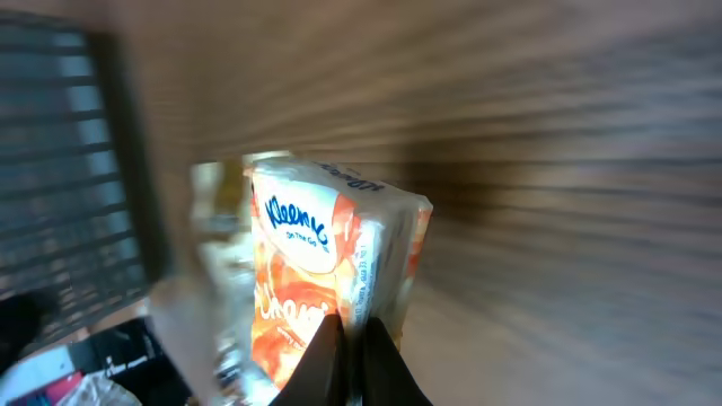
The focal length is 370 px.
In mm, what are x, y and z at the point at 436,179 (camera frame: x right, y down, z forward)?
(32, -9, 152)

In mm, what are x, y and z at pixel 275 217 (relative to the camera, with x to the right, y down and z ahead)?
(-24, 5, 108)

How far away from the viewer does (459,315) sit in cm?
16.0

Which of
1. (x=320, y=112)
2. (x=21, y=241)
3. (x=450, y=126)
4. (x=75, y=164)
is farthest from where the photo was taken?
(x=75, y=164)

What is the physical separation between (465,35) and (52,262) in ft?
1.55

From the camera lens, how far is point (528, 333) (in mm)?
137

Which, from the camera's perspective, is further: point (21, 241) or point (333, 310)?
point (21, 241)

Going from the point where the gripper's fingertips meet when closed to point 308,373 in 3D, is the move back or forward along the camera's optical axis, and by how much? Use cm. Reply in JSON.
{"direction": "back", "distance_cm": 3.1}

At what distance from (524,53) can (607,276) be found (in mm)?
75

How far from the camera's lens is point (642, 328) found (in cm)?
10.9

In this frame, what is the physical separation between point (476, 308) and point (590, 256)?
5.2 cm

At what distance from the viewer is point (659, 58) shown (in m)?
0.09

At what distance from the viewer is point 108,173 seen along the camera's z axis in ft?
1.41

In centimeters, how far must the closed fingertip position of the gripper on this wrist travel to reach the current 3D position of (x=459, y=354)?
9.1

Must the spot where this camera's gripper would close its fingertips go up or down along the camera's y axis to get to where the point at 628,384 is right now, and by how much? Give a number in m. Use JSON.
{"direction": "down", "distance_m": 0.023}

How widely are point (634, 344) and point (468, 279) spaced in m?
0.06

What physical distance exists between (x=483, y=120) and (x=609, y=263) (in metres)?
0.06

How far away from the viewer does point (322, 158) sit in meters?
0.21

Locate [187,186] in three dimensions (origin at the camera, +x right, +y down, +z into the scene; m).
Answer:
(-0.182, -0.016, 0.389)

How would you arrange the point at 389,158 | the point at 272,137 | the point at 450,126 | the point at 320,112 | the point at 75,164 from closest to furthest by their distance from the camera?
1. the point at 450,126
2. the point at 389,158
3. the point at 320,112
4. the point at 272,137
5. the point at 75,164

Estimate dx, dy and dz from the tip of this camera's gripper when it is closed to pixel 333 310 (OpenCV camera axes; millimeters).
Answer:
(-6, -7, -2)

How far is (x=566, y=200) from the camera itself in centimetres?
11.6

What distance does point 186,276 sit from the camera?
476 mm

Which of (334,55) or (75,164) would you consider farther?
(75,164)

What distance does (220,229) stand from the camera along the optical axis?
0.920 ft

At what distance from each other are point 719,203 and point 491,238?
0.06 meters
